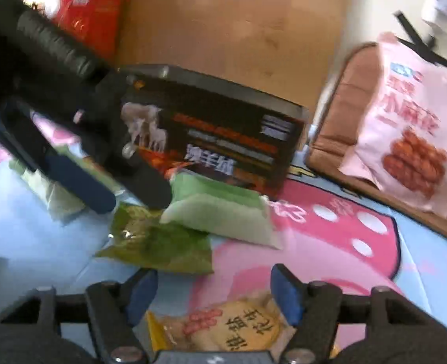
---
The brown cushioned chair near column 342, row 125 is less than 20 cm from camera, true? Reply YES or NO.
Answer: NO
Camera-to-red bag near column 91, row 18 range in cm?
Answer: 43
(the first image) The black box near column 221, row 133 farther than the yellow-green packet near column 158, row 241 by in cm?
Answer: 9
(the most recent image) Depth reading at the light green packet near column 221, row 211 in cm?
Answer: 21
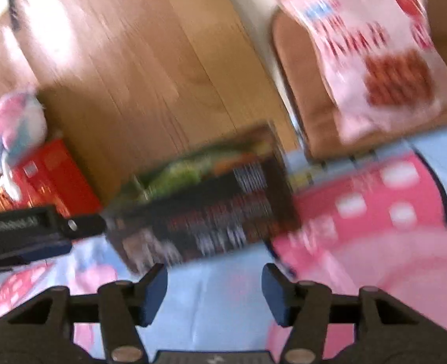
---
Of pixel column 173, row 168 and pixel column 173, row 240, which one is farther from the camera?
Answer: pixel column 173, row 168
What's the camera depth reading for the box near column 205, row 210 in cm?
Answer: 27
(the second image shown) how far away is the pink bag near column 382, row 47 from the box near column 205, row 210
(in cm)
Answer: 30
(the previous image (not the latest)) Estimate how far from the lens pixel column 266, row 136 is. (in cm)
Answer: 26
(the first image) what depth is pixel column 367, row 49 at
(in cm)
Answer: 41
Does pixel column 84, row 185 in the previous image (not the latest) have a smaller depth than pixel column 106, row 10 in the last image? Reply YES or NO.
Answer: YES
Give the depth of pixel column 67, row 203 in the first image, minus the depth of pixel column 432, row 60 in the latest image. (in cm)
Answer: -11
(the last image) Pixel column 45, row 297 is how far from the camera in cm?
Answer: 7
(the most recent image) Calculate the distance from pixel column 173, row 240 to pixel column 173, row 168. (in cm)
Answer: 13
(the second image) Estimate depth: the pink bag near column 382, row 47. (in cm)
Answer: 31
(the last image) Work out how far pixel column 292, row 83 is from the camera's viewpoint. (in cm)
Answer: 45
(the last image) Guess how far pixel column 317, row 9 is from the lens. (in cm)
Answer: 32
